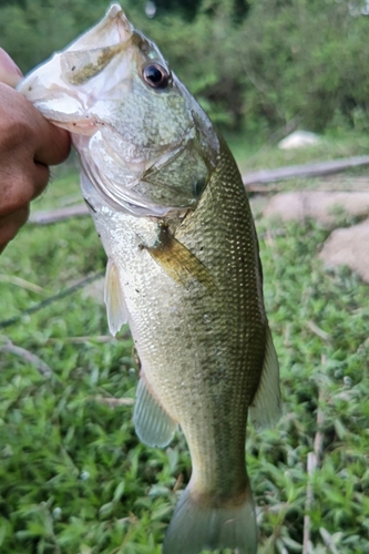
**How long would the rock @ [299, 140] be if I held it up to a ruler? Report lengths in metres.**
It's 0.18m long.

